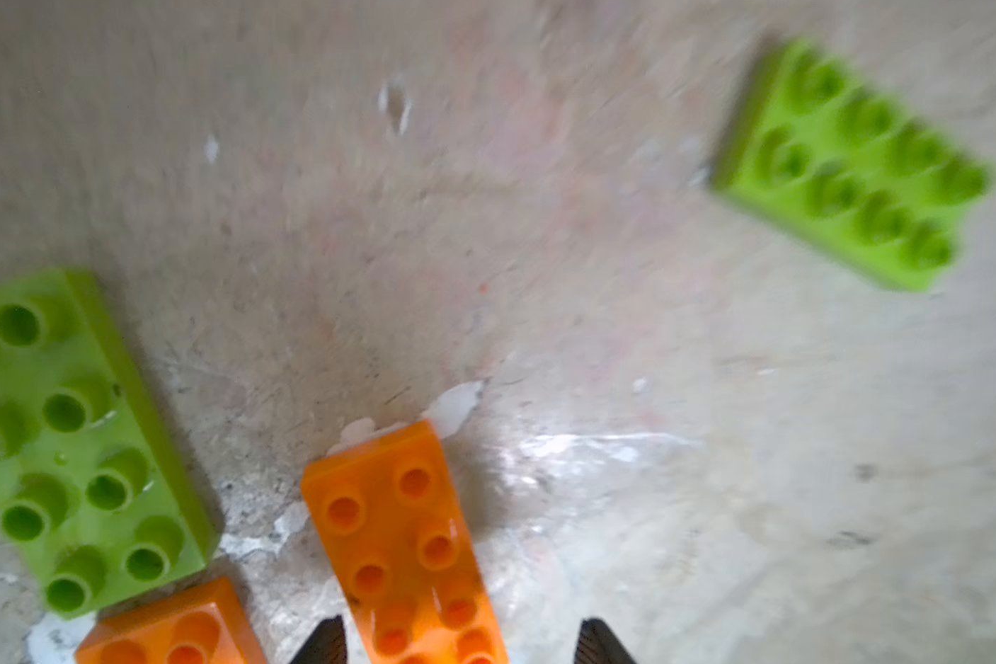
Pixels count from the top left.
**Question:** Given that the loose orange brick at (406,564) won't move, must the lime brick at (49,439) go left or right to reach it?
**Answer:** right

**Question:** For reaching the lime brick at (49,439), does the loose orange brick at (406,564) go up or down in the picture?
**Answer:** up

